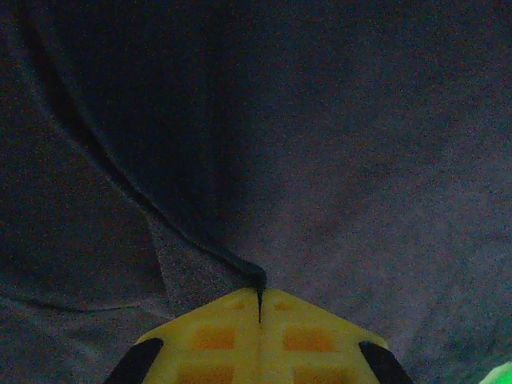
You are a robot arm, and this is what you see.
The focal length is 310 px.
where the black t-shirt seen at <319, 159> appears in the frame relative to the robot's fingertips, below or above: Above.
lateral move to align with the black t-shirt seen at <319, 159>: Right by 2.7 centimetres.
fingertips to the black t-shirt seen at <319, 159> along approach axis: 7.1 centimetres.
